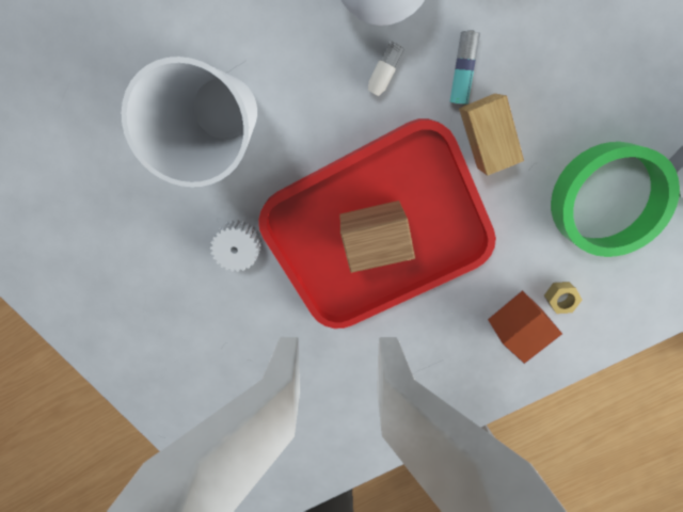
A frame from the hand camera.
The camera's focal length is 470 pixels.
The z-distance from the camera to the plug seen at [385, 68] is 35 centimeters.
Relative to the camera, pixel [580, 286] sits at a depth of 43 centimeters.
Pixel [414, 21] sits 35 centimeters from the camera.
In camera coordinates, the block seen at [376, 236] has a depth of 35 centimeters.
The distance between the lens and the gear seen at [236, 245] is 39 centimeters.
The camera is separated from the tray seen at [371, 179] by 39 centimeters.
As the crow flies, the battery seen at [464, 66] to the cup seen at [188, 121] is 21 centimeters.
